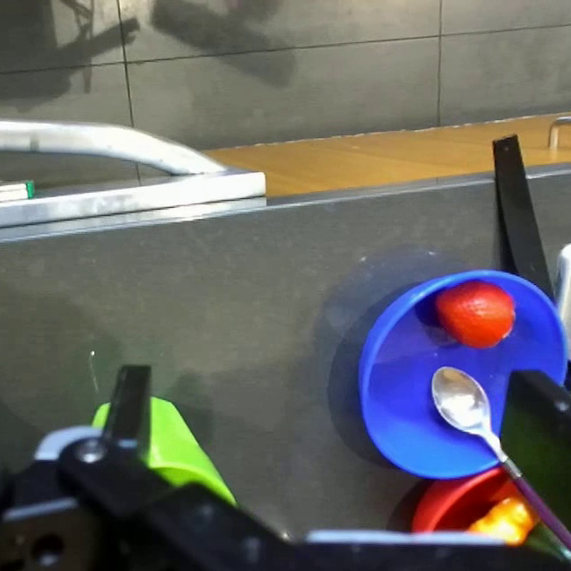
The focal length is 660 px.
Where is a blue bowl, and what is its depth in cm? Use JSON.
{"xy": [410, 348], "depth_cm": 44.3}
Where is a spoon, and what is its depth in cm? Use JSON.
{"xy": [457, 393], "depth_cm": 45.0}
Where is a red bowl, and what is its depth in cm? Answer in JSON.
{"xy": [457, 500], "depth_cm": 45.7}
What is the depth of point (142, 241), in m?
0.392
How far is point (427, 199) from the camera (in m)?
0.419
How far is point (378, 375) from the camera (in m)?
0.444
